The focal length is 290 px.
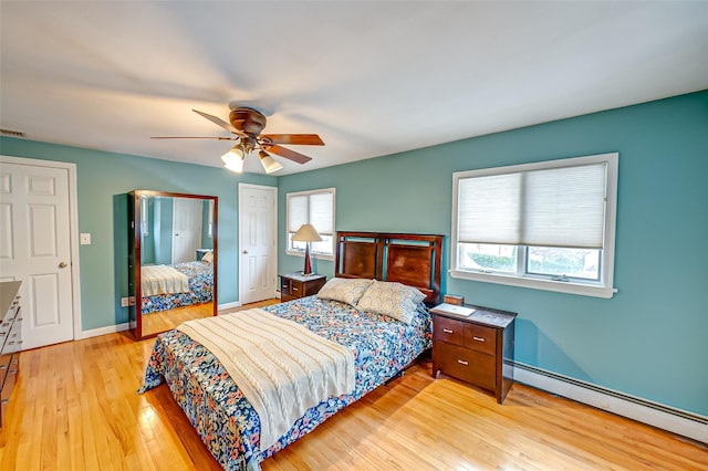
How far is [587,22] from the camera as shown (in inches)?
53.0

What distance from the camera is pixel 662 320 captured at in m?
2.11

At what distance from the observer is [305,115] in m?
2.42

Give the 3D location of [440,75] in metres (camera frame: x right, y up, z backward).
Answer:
(0.54, 0.99, -1.80)

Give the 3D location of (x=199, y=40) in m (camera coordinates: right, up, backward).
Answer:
(-0.78, 0.99, -1.47)

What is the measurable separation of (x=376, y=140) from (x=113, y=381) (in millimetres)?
3427

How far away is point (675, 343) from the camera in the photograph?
207 cm

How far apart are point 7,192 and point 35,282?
39.6 inches

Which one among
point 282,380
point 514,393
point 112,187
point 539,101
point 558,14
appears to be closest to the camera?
point 558,14

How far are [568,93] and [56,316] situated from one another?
5.53 metres

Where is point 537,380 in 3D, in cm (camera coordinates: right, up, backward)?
(166, -132, -263)

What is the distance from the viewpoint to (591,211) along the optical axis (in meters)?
2.36

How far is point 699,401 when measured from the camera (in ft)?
6.55

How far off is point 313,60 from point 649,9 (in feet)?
5.13

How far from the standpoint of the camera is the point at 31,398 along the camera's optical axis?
93.1 inches

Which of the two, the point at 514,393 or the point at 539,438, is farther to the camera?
the point at 514,393

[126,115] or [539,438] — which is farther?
[126,115]

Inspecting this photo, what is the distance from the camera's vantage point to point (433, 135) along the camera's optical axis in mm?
2949

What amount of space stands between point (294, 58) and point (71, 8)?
971 millimetres

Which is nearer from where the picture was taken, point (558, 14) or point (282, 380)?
point (558, 14)

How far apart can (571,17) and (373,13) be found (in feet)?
2.93

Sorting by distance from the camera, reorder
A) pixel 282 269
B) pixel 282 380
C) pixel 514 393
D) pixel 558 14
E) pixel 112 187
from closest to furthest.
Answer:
pixel 558 14
pixel 282 380
pixel 514 393
pixel 112 187
pixel 282 269

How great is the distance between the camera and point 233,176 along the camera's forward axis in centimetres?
487
